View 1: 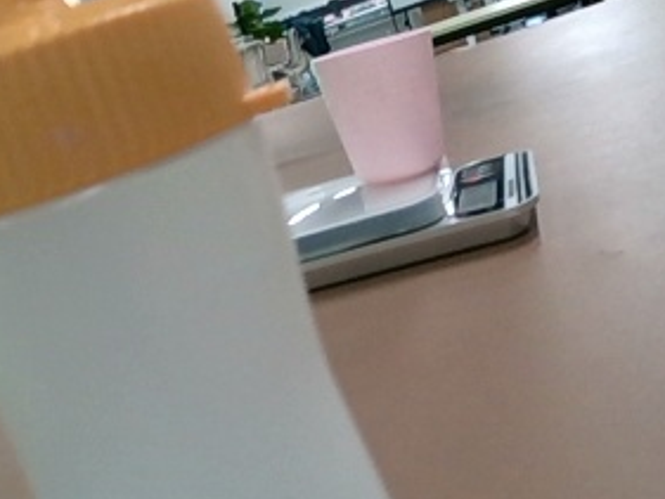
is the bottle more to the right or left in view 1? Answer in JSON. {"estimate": "left"}
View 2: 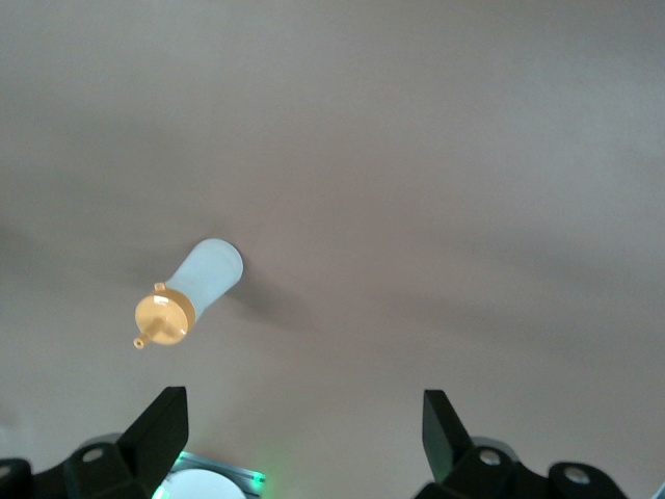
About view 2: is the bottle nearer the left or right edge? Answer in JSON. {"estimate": "left"}
